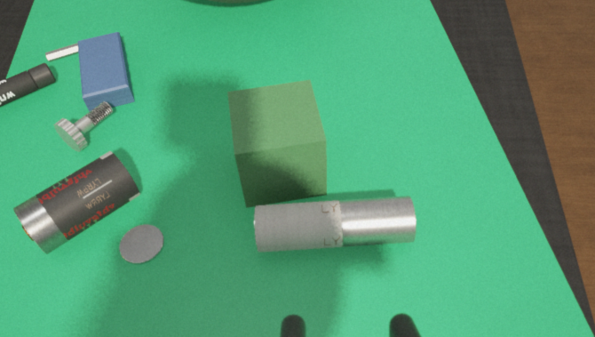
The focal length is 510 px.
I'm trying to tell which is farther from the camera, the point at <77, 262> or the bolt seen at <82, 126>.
The bolt seen at <82, 126>, by depth.
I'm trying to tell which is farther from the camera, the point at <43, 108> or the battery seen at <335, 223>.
The point at <43, 108>, by depth.
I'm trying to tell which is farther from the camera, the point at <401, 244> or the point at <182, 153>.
The point at <182, 153>, by depth.
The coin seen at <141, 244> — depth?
Looks like 9.5 in.
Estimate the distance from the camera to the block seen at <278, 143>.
Maybe 8.8 in.
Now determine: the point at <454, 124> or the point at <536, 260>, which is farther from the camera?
I'd go with the point at <454, 124>.
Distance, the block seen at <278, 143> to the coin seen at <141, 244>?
Estimated: 3.2 in.
